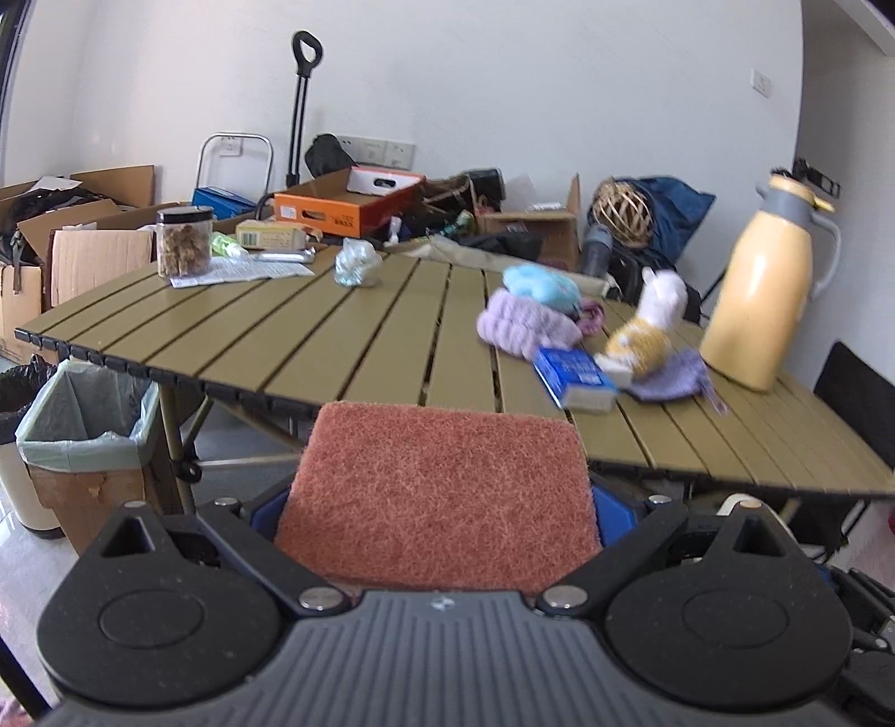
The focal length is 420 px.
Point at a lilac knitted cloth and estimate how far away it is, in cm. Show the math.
Location: (514, 324)
Edges: (486, 309), (567, 349)
Size in pixels = √((567 - 486)² + (349 - 309)²) = 90 px
Physical size ≈ 9.3 cm
Distance from the camera = focal length × physical size / size in pixels = 420 × 9.3 / 90 = 43.4 cm
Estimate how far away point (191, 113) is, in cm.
108.6
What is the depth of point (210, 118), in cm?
110.4
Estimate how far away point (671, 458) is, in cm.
30.1
